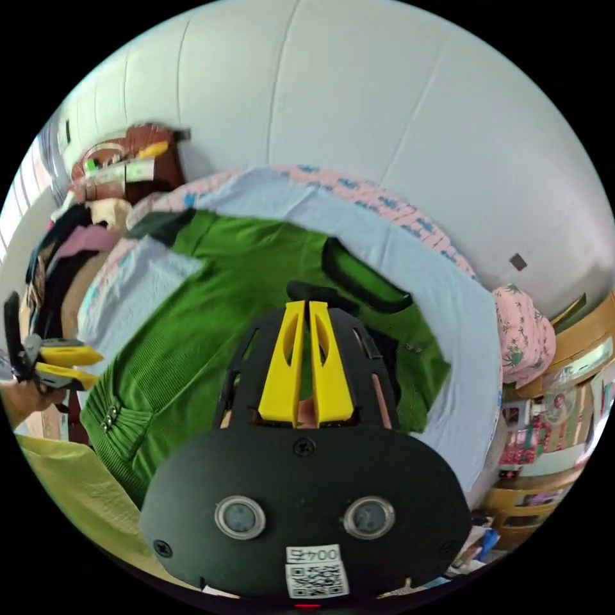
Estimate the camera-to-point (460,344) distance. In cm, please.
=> 36.5 centimeters
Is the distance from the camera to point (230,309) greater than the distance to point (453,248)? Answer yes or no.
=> no
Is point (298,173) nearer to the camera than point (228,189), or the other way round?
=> point (228,189)
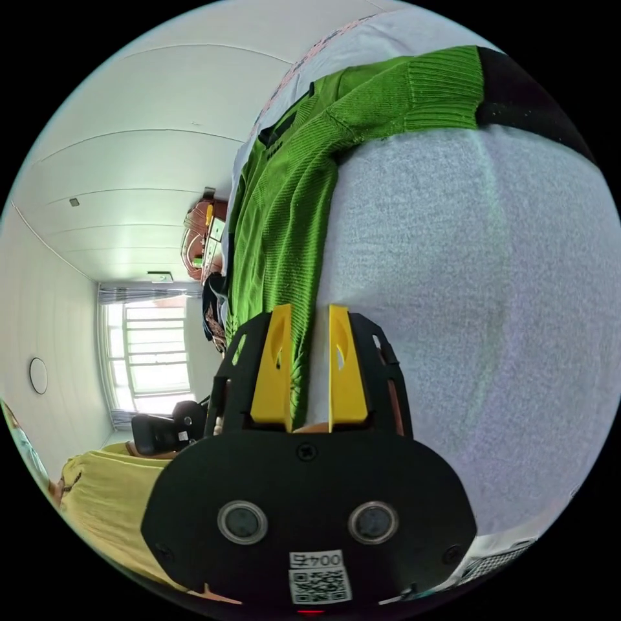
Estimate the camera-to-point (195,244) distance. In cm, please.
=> 183.5 centimeters
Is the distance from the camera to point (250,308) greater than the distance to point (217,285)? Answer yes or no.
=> no
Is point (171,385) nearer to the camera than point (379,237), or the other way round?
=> point (379,237)
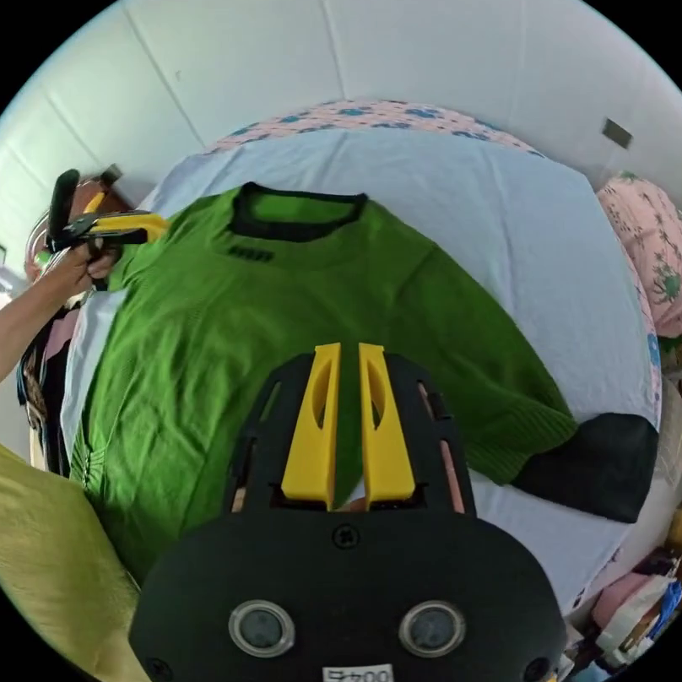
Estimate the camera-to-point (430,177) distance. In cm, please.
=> 30.1 centimeters
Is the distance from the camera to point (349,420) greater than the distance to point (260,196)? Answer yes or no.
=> no
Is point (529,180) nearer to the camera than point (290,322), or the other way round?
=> point (290,322)
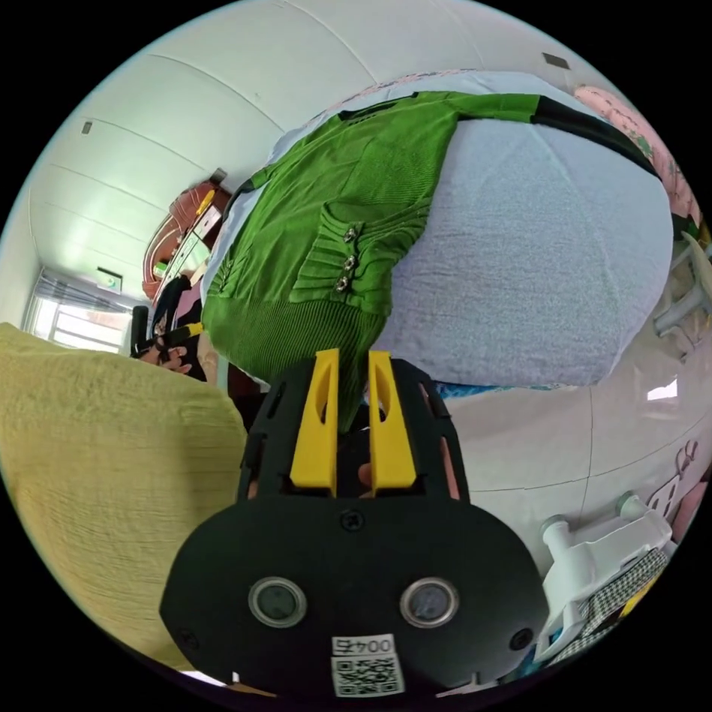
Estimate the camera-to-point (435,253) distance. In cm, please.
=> 17.1 centimeters
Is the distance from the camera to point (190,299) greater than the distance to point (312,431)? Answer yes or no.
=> yes
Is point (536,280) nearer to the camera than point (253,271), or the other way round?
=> point (536,280)
